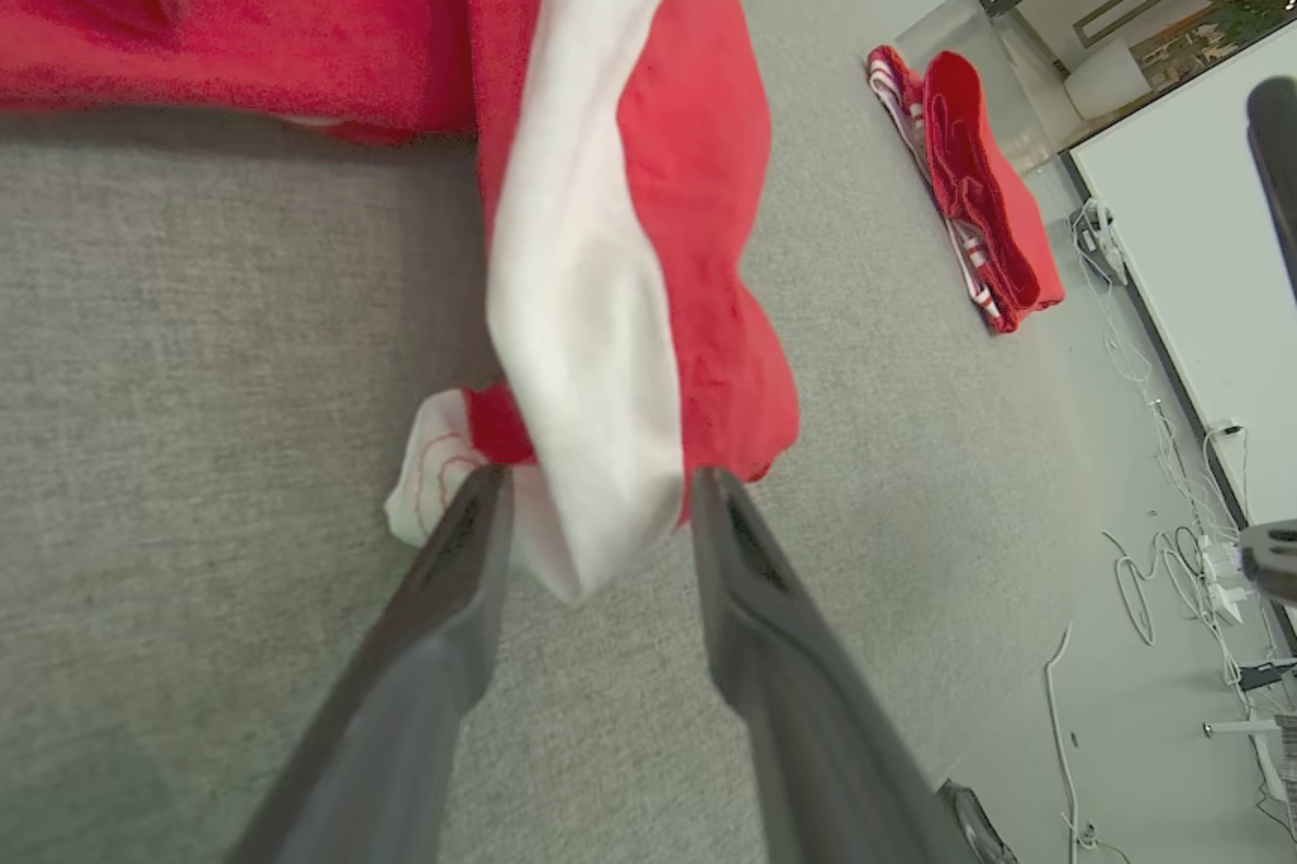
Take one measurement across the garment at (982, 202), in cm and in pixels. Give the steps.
Physical span ≈ 14.4 cm
Edges: (923, 76), (1034, 311)
Apparent span = √((1034 - 923)² + (311 - 76)²) = 260 px
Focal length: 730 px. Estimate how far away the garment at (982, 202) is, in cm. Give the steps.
Depth = focal length × physical span / apparent span = 730 × 14.4 / 260 = 40.4 cm
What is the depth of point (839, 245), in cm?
28.9
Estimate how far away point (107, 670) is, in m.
0.09
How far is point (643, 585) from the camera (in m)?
0.16
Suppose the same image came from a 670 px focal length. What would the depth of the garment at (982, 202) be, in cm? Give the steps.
Depth = focal length × physical span / apparent span = 670 × 14.4 / 260 = 37.1 cm
